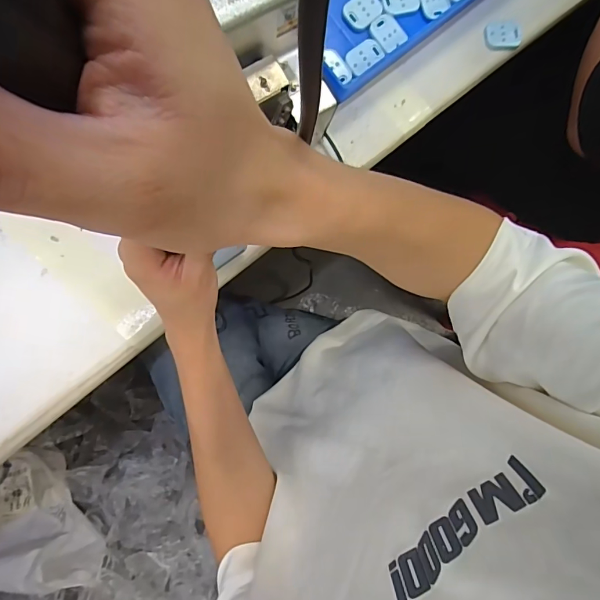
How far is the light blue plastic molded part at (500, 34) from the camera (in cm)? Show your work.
Endpoints: (484, 35), (521, 35)
True size: about 3.9 cm
Apparent size = 521 - 484 = 37 px
Focal length: about 420 px
Distance from the camera = focal length * true size / apparent size = 420 * 3.9 / 37 = 44.3 cm
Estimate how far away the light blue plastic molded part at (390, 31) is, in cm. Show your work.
Endpoints: (376, 18), (398, 47)
True size: about 3.5 cm
Apparent size = sqrt((398 - 376)^2 + (47 - 18)^2) = 36 px
Distance from the camera = focal length * true size / apparent size = 420 * 3.5 / 36 = 40.8 cm
